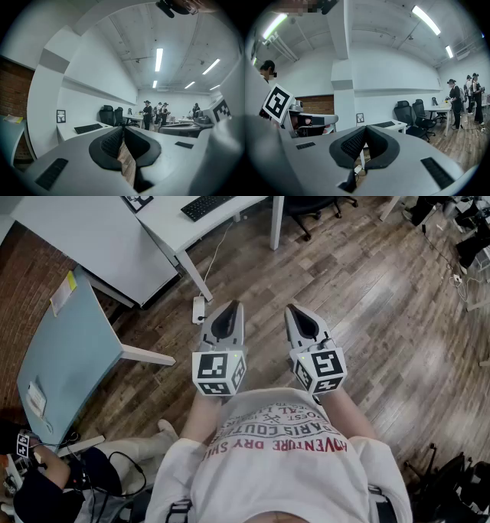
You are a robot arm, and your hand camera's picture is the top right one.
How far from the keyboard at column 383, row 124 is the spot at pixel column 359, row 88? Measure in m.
0.81
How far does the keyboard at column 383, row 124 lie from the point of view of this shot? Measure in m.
0.87
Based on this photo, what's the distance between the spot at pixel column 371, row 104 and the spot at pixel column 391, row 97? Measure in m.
0.57
